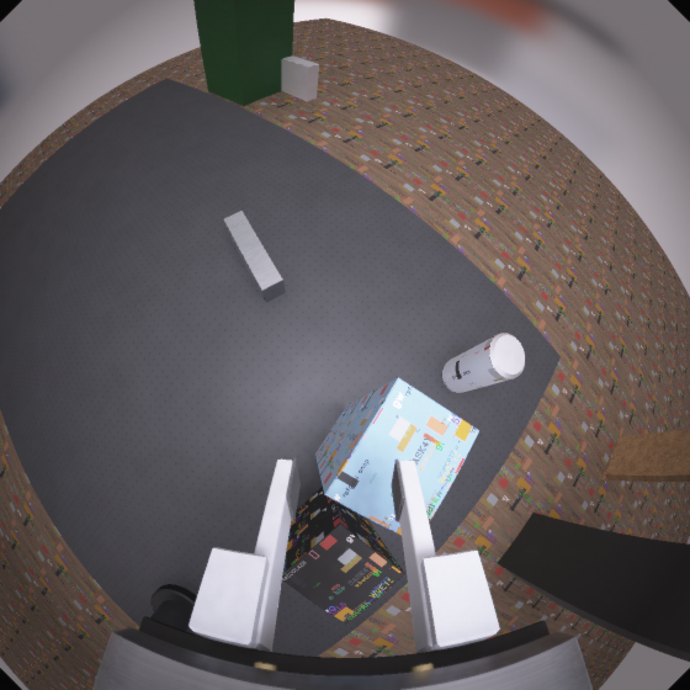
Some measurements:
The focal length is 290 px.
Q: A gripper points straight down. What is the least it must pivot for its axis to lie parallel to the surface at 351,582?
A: About 90°
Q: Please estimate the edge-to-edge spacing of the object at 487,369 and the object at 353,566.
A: About 21.2 cm
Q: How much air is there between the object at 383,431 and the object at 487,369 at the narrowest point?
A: About 11.0 cm
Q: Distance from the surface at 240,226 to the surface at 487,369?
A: About 38.9 cm
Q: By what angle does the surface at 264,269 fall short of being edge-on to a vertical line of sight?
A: About 90°
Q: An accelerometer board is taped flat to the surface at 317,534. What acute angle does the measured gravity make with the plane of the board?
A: About 0°
